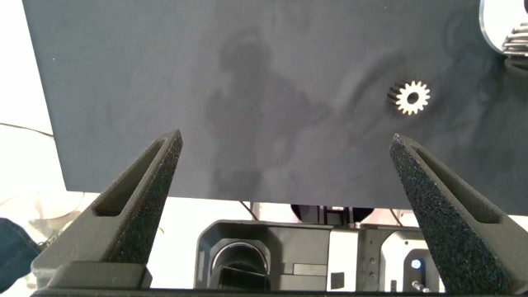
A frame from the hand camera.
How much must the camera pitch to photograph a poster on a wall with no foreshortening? ~69 degrees
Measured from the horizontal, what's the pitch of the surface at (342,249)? ~25 degrees
